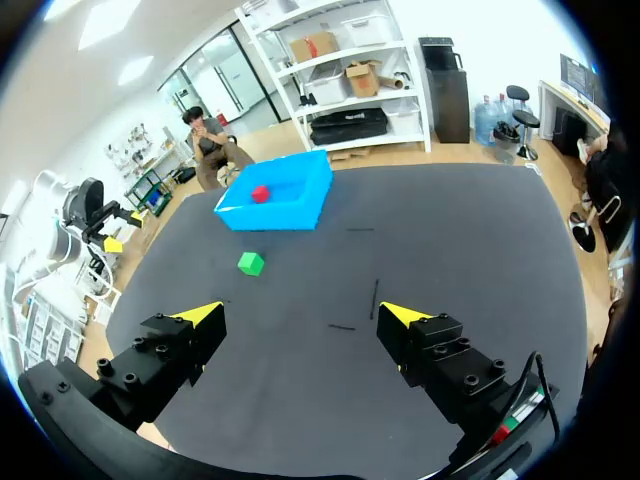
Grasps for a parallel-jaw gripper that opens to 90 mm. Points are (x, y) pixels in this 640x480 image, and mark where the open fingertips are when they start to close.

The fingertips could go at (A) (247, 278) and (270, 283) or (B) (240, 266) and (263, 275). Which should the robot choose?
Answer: B

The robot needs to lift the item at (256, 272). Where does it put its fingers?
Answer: [[251, 251], [259, 282]]

